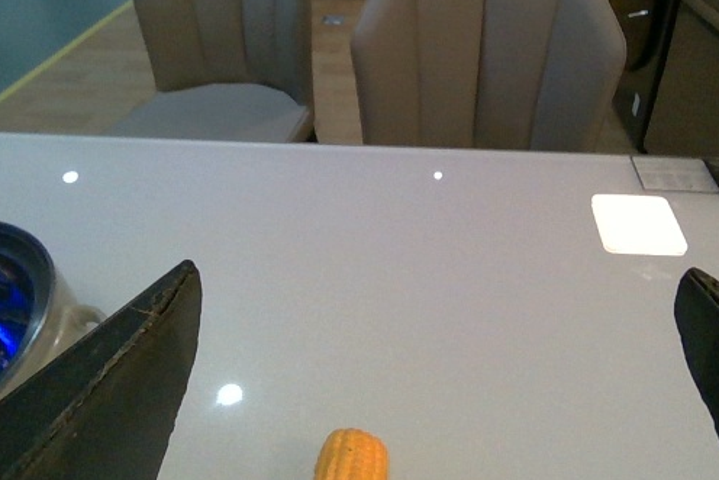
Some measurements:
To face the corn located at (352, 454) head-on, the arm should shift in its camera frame down.
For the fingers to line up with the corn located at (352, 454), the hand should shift 3.2 cm to the left.
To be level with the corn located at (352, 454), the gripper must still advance 14.7 cm.
